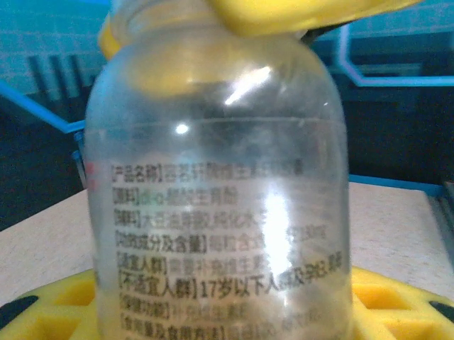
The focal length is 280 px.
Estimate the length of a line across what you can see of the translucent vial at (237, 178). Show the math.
Real size ≈ 5.4 cm
Endpoints: (87, 183), (347, 175)
Apparent size = √((347 - 87)² + (183 - 175)²) = 260 px
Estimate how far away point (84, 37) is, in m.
0.609
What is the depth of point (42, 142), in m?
0.555
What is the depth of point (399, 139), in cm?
59.0
